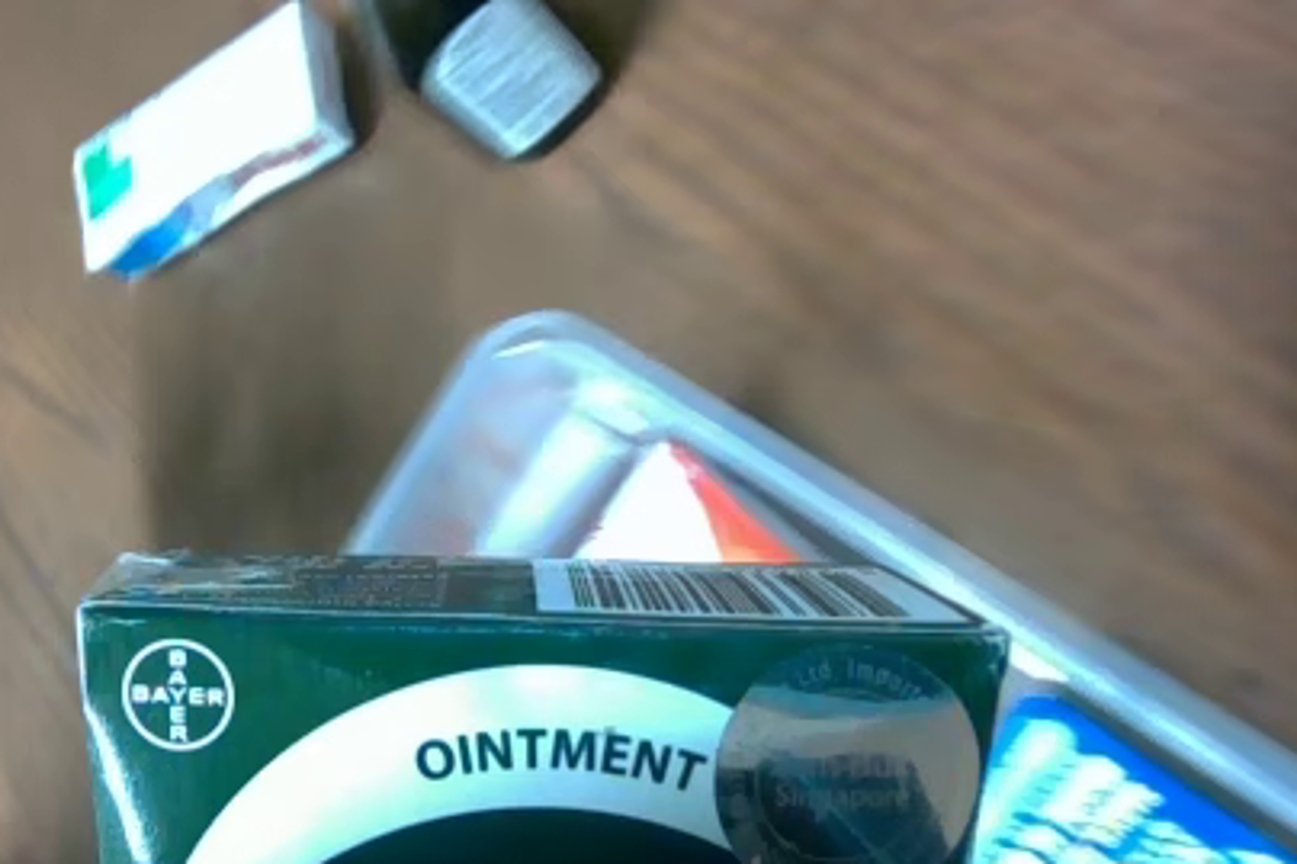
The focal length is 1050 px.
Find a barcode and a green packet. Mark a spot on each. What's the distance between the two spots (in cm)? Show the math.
Barcode: pixel (659, 595), depth ≈ 7.9 cm
Green packet: pixel (537, 807), depth ≈ 7.3 cm
Difference in the image plane ≈ 1.7 cm
Depth difference = 7.9 − 7.3 = 0.6 cm
Straight-line distance = √(difference in the image plane² + depth difference²) = √(1.7² + 0.6²) = 1.8 cm
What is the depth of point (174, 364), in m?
0.42
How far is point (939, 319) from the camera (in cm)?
27.3
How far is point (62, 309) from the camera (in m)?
0.46
